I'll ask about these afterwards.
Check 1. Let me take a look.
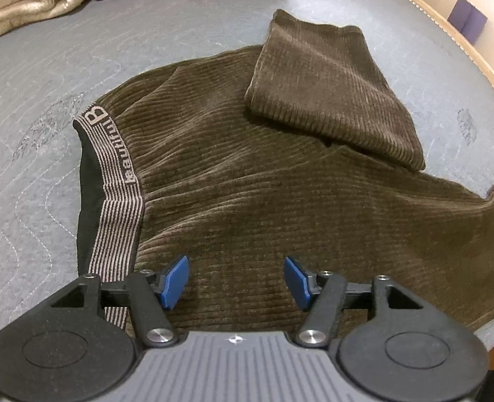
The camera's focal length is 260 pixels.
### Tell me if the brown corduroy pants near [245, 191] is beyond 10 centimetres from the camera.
yes

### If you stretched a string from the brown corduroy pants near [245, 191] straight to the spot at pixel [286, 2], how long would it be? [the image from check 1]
58.6 centimetres

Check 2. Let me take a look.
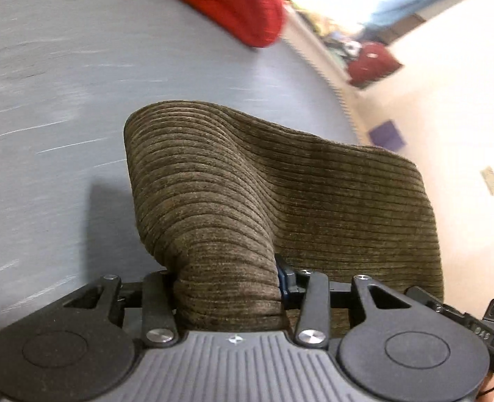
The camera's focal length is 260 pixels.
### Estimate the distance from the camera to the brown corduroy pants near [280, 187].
14.5 centimetres

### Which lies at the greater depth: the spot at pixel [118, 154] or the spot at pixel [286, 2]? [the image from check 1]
the spot at pixel [286, 2]

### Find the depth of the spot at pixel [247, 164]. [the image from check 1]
26.7 centimetres

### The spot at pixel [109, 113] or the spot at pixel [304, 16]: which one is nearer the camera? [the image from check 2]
the spot at pixel [109, 113]

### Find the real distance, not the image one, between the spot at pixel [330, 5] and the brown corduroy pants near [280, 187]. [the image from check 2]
179.0 centimetres

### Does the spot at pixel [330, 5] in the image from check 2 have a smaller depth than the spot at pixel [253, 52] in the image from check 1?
no

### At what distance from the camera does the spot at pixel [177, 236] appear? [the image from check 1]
22.1 centimetres

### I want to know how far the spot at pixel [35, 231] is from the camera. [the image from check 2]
15.7 centimetres

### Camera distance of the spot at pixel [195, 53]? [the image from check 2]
47.8 centimetres

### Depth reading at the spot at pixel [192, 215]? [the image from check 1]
24.1 centimetres

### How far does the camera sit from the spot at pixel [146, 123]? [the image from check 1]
28.1 centimetres

